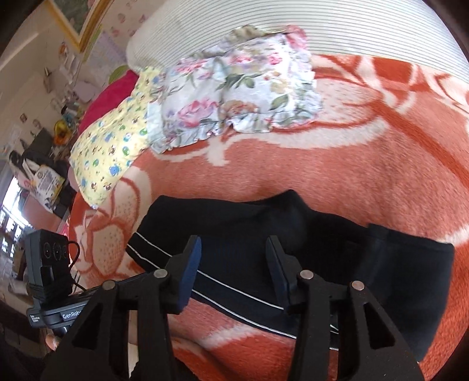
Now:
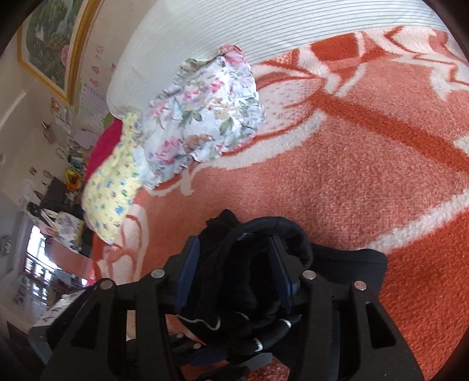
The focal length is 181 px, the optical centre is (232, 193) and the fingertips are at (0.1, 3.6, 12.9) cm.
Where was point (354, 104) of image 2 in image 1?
[413, 124]
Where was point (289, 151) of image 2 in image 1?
[355, 146]
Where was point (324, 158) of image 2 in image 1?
[392, 162]
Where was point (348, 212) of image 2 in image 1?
[417, 215]
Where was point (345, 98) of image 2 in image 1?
[405, 116]
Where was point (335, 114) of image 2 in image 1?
[397, 127]
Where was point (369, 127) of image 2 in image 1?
[426, 149]
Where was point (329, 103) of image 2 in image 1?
[391, 115]
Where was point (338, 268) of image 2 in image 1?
[422, 257]
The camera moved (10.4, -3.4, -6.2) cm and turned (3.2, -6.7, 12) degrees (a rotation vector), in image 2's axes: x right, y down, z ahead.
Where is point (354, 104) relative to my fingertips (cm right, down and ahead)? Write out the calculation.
In image 1: (413, 124)
Lens distortion: too large to triangulate
Depth ≈ 19.8 cm
Right of the camera ≈ 18.0 cm
Down from the camera ≈ -13.2 cm
Offset = (right, down, depth) - fingertips = (18.0, -13.2, 19.8) - (0.1, 3.6, 12.9) = (17.9, -16.8, 6.9) cm
Between the fingers? no
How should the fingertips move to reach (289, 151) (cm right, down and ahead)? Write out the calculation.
In image 1: (355, 146)
Lens distortion: too large to triangulate
Depth ≈ 26.2 cm
Right of the camera ≈ 8.8 cm
Down from the camera ≈ -6.4 cm
Offset = (right, down, depth) - fingertips = (8.8, -6.4, 26.2) - (0.1, 3.6, 12.9) = (8.7, -10.0, 13.3) cm
Between the fingers? no
